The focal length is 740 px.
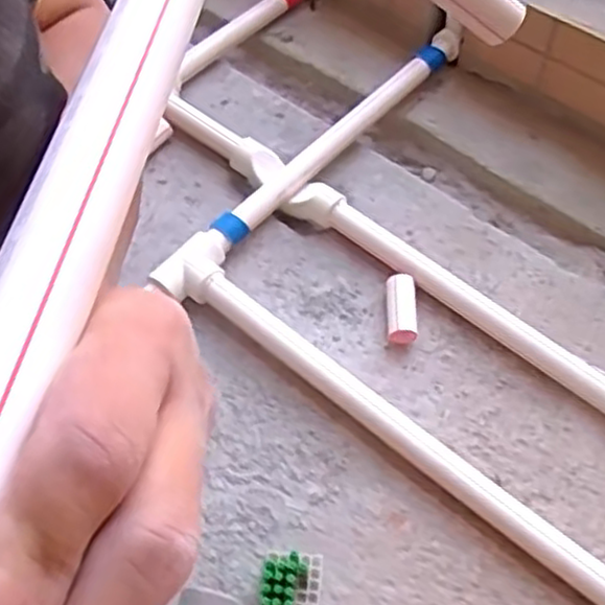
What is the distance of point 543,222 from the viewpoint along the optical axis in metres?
0.74

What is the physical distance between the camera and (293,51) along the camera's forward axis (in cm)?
84.8

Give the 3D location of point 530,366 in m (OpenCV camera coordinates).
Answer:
(0.193, 0.054, 0.627)

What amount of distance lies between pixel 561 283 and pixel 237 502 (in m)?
0.35

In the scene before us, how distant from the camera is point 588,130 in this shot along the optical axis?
2.460 feet

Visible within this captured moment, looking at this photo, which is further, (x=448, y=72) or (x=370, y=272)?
(x=448, y=72)

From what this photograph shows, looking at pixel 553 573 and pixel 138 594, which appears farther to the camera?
pixel 553 573

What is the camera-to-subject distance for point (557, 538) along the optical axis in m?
0.54

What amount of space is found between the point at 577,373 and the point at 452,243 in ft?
0.55

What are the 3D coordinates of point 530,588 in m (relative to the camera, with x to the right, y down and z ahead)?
(0.163, 0.203, 0.543)

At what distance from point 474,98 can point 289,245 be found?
0.932 feet

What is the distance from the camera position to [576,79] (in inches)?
28.38

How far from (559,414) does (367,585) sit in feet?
0.68

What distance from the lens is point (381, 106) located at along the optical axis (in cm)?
78.1

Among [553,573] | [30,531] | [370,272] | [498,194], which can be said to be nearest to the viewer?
[30,531]

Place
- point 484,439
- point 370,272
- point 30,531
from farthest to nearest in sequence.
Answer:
1. point 370,272
2. point 484,439
3. point 30,531

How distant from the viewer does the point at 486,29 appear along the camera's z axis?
0.36m

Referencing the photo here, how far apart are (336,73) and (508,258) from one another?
30.1 cm

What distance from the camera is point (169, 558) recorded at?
0.16 metres

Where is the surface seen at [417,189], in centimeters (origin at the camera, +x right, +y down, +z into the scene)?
(11.6, -11.4, 73.6)

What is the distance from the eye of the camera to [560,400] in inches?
24.18

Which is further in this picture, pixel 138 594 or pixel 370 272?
pixel 370 272
